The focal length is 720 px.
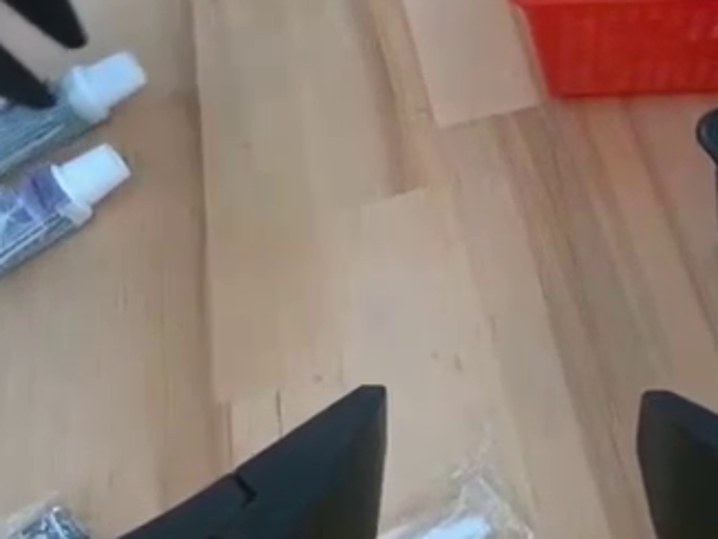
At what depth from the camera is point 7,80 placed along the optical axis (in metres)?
0.28

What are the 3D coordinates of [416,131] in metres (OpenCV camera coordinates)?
(0.023, -0.053, 0.279)

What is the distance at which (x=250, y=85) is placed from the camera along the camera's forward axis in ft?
1.02

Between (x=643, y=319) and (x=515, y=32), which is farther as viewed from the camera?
(x=515, y=32)

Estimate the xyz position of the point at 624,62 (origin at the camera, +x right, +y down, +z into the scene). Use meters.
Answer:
(0.094, -0.073, 0.246)

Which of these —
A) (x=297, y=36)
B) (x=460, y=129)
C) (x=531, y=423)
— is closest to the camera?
(x=531, y=423)

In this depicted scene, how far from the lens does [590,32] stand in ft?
0.77

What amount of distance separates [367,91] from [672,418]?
228 millimetres

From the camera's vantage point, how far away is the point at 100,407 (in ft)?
0.82

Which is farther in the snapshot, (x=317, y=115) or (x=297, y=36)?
(x=297, y=36)

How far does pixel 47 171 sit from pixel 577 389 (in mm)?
203

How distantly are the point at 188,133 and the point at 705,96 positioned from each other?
20.4 centimetres

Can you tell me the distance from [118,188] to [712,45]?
8.92 inches

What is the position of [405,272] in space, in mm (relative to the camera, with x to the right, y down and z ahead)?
(17, 1, 250)

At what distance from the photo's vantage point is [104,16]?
352 mm

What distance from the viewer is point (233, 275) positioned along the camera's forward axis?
0.27 metres

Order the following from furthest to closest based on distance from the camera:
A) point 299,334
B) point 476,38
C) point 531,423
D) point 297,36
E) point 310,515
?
point 297,36 → point 476,38 → point 299,334 → point 531,423 → point 310,515

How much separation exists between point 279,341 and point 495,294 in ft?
0.24

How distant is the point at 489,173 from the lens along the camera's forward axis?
26.2cm

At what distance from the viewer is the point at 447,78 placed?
0.29m

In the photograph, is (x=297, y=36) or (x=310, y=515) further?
(x=297, y=36)

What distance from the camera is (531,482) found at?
0.21m

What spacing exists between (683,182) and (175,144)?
197mm
